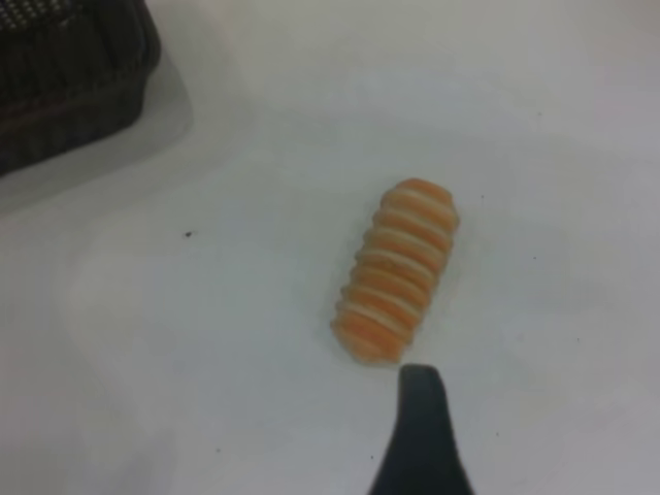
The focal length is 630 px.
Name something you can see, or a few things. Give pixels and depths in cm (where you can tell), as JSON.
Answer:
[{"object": "basket", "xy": [72, 84]}, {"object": "bread", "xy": [397, 270], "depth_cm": 44.0}]

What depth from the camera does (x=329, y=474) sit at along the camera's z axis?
0.43 m

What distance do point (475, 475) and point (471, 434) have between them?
2.7 centimetres

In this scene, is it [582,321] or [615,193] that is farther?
[615,193]

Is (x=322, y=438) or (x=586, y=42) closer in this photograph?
(x=322, y=438)

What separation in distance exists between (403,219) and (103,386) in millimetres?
251

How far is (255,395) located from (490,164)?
10.42 inches

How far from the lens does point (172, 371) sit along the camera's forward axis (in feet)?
1.52

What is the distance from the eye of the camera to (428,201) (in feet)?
1.54

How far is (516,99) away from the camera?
543 millimetres

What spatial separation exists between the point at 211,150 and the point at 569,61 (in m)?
0.32

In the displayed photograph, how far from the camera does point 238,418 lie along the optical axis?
445 millimetres

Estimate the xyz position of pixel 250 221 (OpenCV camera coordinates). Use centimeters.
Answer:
(-6.1, -2.6, 51.0)

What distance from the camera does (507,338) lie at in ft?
1.50

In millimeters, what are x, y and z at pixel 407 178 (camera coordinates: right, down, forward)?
(65, -57, 486)

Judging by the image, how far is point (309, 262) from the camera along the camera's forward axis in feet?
1.61

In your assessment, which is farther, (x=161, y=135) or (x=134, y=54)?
(x=161, y=135)

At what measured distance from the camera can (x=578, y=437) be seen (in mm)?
428
